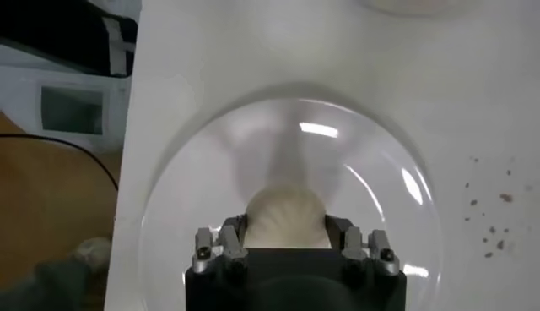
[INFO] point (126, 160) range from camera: 29.9 centimeters
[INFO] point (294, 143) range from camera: 29.9 centimeters
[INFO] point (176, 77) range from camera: 30.2 centimeters
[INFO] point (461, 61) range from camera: 32.3 centimeters
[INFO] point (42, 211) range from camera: 100.3 centimeters
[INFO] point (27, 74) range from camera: 76.9 centimeters
